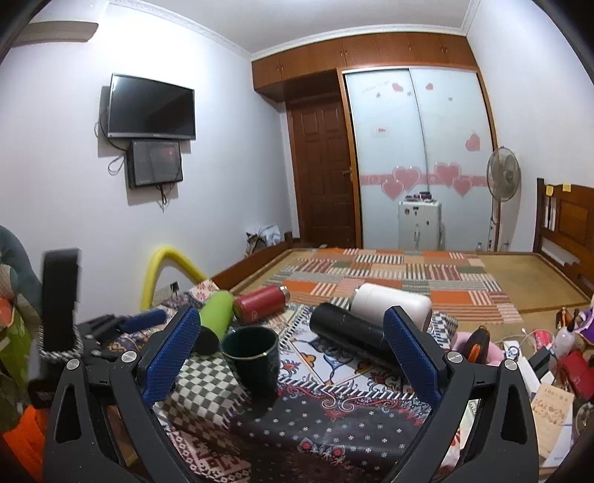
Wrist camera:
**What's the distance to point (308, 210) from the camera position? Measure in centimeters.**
Approximately 309.9 centimeters.

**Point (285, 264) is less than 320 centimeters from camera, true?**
Yes.

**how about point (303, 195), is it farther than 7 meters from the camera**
No.

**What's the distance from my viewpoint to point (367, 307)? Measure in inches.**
Its depth is about 14.1 inches.

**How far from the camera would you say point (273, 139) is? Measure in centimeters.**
Maybe 271.7 centimeters.

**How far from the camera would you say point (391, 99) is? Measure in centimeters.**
Close to 174.2 centimeters.

